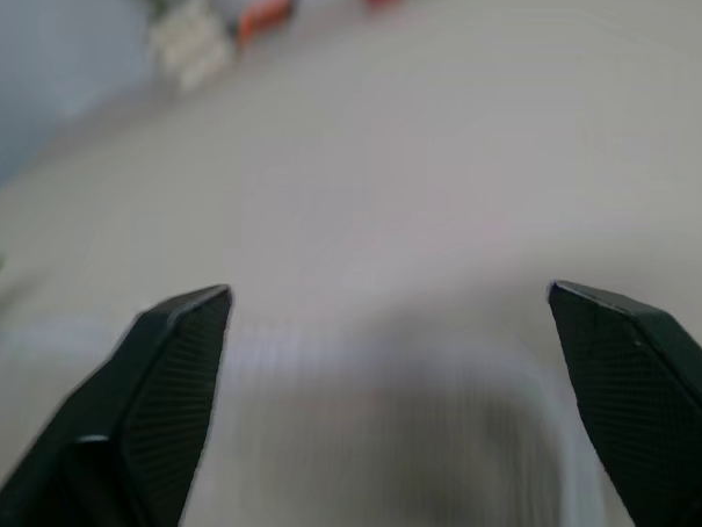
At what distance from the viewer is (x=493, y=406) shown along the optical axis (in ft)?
0.43

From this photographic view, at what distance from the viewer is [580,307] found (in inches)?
3.47

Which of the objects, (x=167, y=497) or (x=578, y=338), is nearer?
(x=167, y=497)

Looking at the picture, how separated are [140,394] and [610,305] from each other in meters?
0.07

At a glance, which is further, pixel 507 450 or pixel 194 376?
pixel 507 450

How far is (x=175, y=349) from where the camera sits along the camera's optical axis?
7.0 cm

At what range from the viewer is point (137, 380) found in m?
0.06

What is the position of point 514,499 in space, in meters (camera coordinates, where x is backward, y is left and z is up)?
(-0.116, -0.042, -0.061)

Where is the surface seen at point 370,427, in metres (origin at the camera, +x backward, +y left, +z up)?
(-0.146, -0.006, -0.053)

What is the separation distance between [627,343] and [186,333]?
0.07 meters

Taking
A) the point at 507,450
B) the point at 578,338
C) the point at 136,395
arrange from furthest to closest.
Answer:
the point at 507,450
the point at 578,338
the point at 136,395

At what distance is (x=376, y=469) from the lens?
0.14 metres

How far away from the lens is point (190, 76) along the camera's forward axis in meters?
0.55

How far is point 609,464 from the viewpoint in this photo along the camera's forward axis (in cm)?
7.7

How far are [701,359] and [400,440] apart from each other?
92mm

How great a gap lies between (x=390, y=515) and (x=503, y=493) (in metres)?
0.03

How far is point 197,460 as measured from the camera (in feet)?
0.25

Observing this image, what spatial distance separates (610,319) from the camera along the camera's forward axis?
0.08m

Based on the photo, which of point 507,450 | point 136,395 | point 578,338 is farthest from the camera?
point 507,450

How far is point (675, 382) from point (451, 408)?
8.2 centimetres

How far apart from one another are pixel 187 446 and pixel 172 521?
0.01 meters

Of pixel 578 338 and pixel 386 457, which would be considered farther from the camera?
pixel 386 457

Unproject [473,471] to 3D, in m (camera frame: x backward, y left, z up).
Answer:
(-0.126, -0.034, -0.057)
